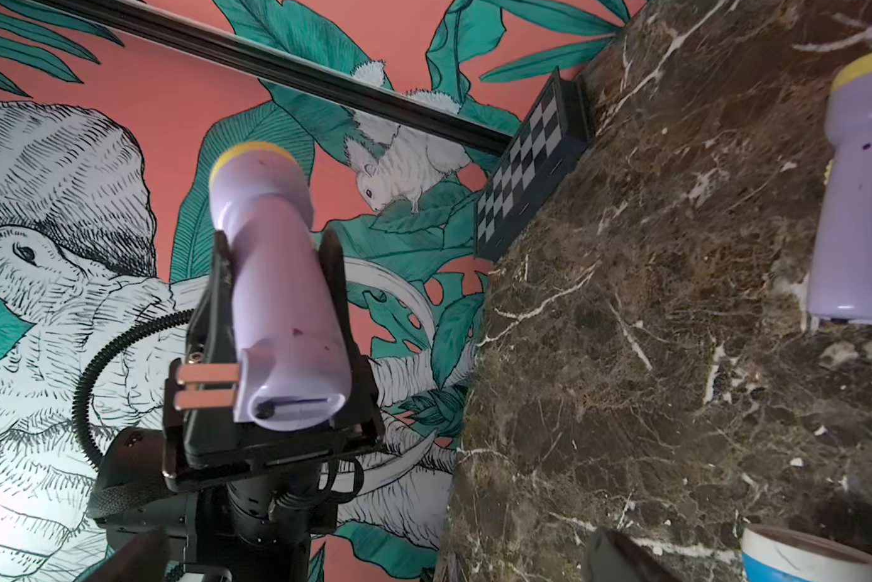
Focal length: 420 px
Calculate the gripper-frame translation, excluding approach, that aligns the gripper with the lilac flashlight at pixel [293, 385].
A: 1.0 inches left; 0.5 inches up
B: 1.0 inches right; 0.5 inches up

A

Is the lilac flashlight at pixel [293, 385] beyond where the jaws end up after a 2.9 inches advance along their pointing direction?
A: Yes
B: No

B

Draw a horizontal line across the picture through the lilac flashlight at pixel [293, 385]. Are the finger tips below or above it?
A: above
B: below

B

